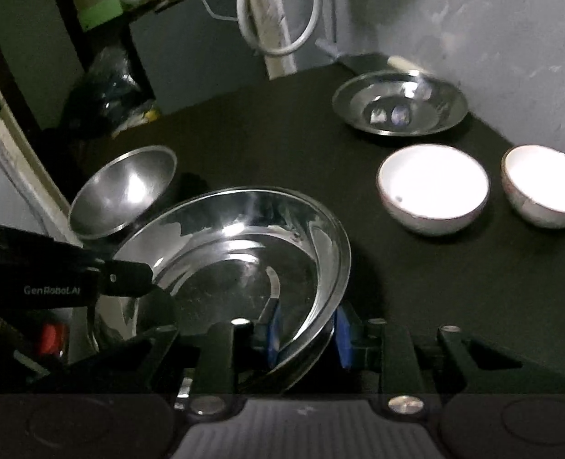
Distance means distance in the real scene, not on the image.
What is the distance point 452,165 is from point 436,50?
23.0 centimetres

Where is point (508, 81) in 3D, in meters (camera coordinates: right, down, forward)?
(0.242, -0.160, 0.279)

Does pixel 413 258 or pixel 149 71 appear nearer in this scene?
pixel 413 258

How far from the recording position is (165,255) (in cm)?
22.5

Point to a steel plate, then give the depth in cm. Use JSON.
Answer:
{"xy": [399, 103], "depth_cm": 39.0}

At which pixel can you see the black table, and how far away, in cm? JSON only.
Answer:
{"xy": [463, 274], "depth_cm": 21.7}

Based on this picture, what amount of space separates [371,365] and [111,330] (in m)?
0.15

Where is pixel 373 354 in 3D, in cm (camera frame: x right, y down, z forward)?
(2.6, 3.7, 9.2)

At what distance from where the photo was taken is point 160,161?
32.0cm

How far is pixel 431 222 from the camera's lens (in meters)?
0.22

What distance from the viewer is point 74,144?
4.966ft

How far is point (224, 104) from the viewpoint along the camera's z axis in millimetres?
485

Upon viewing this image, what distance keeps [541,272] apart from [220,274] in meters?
0.23

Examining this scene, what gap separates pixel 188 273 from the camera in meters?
0.22

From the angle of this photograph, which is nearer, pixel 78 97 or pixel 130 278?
pixel 130 278

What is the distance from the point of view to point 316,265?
0.615 feet

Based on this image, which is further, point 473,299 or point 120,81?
point 120,81

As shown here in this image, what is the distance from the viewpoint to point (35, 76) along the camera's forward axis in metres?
1.27

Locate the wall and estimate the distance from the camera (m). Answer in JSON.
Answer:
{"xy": [531, 23], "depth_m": 0.208}

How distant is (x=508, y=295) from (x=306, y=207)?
0.510ft
